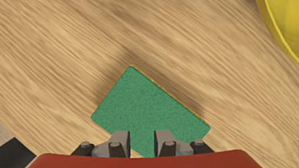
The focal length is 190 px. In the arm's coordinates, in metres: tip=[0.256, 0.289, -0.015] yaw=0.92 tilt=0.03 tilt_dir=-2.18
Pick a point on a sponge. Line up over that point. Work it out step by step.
Sponge: pixel (146, 112)
Spot straight below the gripper: (143, 109)
Offset right in the image ~ 0.003 m
Offset up in the image ~ -0.004 m
Image right, in the arm's axes = (cos(yaw), sin(yaw)) = (cos(0.92), sin(0.92)) = (0.606, 0.796)
Image up, in the arm's axes = (-sin(yaw), cos(yaw)) = (-0.796, 0.606)
Move = offset right * image right + offset up * image up = 0.003 * (0.606, 0.796) + (-0.004) * (-0.796, 0.606) = (0.005, 0.000) m
New position = tip + move = (0.256, 0.289) + (0.005, 0.000) = (0.261, 0.289) m
Length of the move = sqrt(0.005**2 + 0.000**2) = 0.005 m
Lined up to begin with (within 0.02 m)? 0.005 < 0.02, so yes
